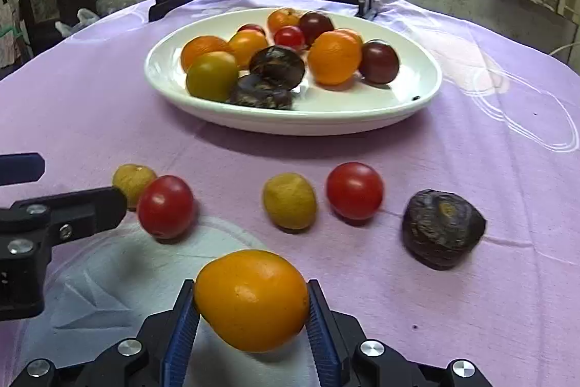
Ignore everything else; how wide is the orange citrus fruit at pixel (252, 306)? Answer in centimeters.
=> Looks like 3.5 centimeters.
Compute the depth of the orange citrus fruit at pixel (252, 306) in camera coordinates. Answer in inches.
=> About 3.7 inches from the camera.
